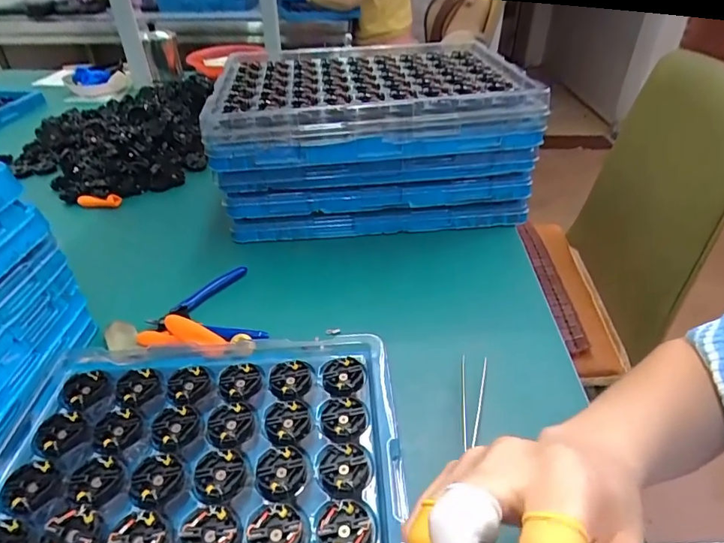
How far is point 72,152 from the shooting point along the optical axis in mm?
725

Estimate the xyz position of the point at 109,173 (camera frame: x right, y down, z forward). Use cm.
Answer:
(-36.9, -14.4, 67.6)

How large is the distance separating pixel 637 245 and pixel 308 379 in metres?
0.660

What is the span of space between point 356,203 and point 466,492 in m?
0.423

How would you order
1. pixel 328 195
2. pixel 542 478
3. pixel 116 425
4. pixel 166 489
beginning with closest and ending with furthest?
pixel 542 478 < pixel 166 489 < pixel 116 425 < pixel 328 195

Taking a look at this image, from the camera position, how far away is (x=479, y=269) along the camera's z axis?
664mm

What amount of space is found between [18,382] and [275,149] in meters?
0.303

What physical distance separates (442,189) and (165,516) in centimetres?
42.5

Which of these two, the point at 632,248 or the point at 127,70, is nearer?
the point at 632,248

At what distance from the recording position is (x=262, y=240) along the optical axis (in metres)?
0.573

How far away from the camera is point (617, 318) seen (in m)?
0.773

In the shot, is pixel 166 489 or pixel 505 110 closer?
pixel 166 489

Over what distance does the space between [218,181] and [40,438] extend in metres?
0.300

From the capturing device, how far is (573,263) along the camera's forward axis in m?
0.993

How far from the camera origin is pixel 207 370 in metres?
0.371

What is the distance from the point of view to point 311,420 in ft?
1.079

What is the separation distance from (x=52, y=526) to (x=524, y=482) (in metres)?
0.266

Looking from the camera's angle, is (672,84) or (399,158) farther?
(672,84)

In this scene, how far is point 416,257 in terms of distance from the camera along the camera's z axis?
631mm

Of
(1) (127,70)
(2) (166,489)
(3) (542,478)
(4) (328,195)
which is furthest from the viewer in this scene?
(1) (127,70)

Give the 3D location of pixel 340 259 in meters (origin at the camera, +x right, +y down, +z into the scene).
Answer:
(-0.029, -0.016, 0.620)

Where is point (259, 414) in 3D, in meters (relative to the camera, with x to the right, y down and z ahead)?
(-0.074, 0.103, 0.335)

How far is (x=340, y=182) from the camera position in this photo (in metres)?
0.527
